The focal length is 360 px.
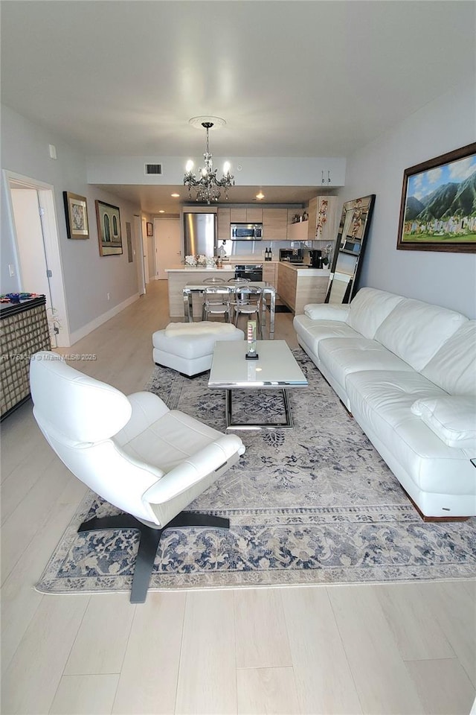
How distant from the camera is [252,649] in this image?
1279mm

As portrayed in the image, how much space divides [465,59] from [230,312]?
458 cm

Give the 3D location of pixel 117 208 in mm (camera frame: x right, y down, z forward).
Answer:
(-2336, -2886, 7086)

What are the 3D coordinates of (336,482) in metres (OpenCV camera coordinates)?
(0.58, 0.73, 2.14)

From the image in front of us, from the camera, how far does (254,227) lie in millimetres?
8312

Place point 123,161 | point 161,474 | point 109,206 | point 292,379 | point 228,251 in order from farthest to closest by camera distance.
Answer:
point 228,251 → point 109,206 → point 123,161 → point 292,379 → point 161,474

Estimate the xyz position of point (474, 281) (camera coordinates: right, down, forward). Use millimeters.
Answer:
(1777, -574, 2742)

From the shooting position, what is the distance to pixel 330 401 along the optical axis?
317 cm

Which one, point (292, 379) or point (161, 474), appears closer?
point (161, 474)

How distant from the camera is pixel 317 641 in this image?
1.30m

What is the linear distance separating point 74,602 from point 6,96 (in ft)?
12.9

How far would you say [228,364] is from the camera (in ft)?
9.34

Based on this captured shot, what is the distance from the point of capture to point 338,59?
8.28ft

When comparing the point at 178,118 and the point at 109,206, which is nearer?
the point at 178,118

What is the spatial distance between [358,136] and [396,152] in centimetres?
66

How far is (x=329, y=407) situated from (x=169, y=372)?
1.72 m

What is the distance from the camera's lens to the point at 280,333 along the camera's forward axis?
18.1 ft

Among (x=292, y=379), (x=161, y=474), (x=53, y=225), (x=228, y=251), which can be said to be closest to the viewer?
(x=161, y=474)

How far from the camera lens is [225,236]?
8.38 metres

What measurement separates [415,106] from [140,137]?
3.04 meters

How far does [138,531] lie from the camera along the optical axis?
1.76 metres

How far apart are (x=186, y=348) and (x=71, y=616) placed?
244 cm

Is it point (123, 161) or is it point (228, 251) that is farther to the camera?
point (228, 251)
